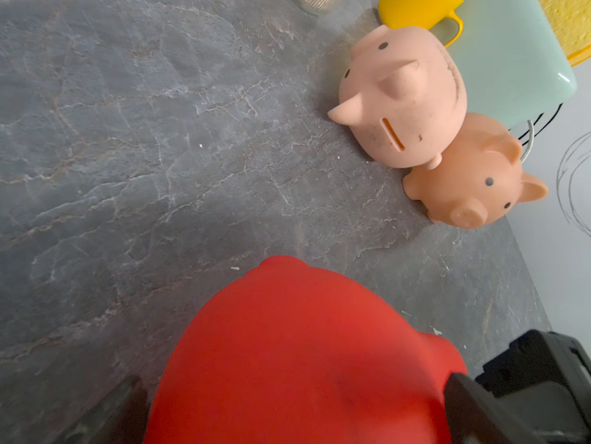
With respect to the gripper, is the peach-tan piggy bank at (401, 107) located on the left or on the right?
right
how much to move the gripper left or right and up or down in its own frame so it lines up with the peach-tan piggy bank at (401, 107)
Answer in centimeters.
right: 8.6 and up: 3.6
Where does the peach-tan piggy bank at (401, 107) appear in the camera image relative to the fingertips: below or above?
above
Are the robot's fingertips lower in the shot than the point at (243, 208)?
yes
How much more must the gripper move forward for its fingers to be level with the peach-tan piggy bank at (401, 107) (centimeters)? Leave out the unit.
19.4
